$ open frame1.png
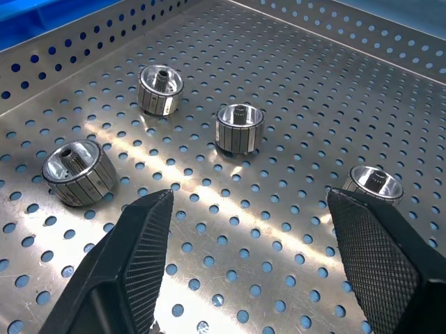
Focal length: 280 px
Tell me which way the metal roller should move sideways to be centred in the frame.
right

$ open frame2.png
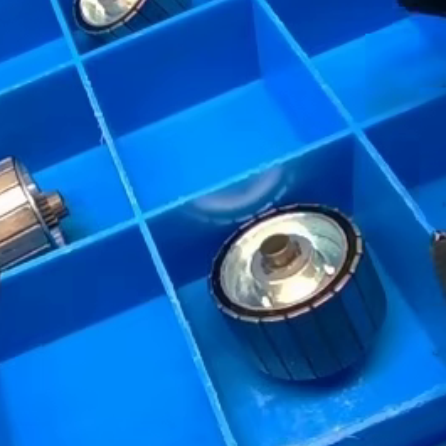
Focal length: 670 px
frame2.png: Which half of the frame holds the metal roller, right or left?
right

